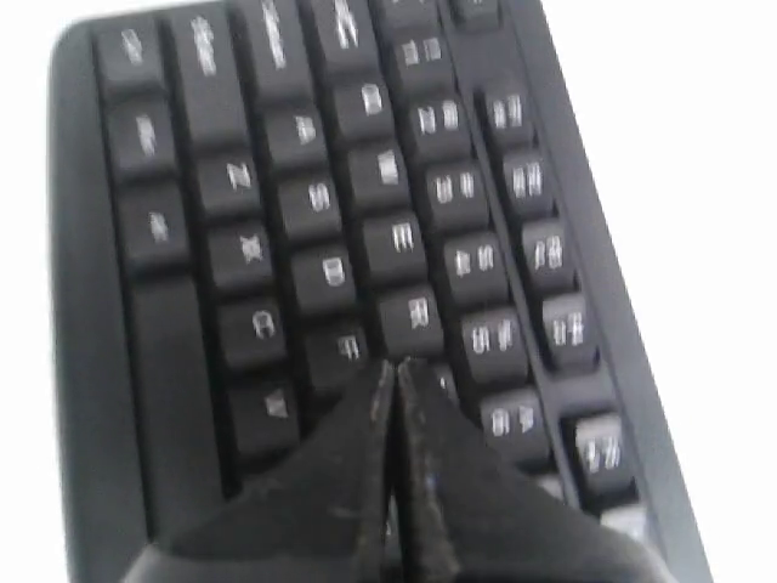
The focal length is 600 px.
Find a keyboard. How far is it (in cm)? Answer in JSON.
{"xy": [306, 188], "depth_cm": 14.9}
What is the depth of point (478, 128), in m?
0.157
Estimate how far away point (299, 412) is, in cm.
13.7
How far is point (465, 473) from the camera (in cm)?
7.4
